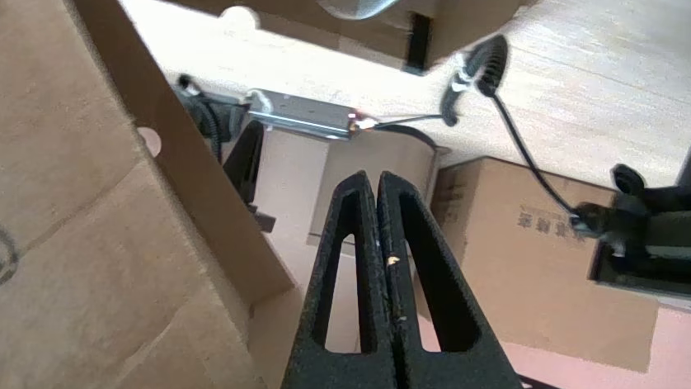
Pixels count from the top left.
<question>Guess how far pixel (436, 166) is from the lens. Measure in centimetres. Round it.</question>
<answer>around 136 cm</answer>
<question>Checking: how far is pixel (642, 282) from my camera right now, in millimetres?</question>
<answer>around 381 mm</answer>
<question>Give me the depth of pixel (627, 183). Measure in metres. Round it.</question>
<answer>around 0.41 m</answer>
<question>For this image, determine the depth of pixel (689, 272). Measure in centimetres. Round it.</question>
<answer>around 35 cm</answer>
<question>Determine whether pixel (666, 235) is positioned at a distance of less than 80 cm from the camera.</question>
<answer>yes</answer>
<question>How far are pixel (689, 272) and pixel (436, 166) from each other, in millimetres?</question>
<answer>around 1015 mm</answer>
